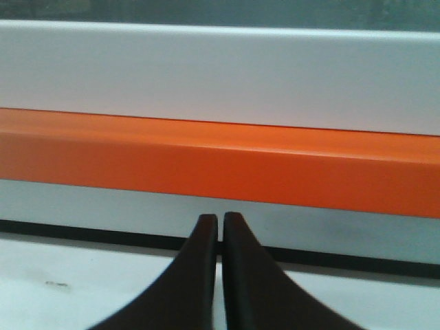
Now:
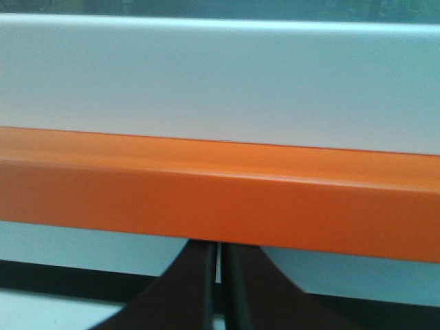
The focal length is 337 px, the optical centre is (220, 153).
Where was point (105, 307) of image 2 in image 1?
[132, 250]
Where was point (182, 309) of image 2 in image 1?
on the gripper
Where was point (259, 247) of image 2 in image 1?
on the gripper
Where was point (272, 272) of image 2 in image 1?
on the gripper
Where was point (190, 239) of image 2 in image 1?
on the gripper
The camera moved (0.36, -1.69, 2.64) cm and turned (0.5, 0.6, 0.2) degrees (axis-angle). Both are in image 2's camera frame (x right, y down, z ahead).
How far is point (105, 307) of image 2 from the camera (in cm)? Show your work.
In image 1: (132, 250)
Lens distortion: small
With the camera's turn undone = (132, 250) rotated by (-0.5, -0.6, -0.2) degrees = (128, 254)
Disparity in y = 254 - 307 = -53 px
Pixels from centre = 254 - 153 = 101 px
Depth = (focal length * move down - pixels from centre * move ahead) / disparity = (337 * (-1.69) - 101 * 2.64) / (-53) = (-569.53 - 266.64) / (-53) = -836.17 / (-53) = 15.8 cm
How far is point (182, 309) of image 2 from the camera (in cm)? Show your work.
In image 1: it moves with the camera, so can't triangulate
Depth by eye ~ 6.3 cm
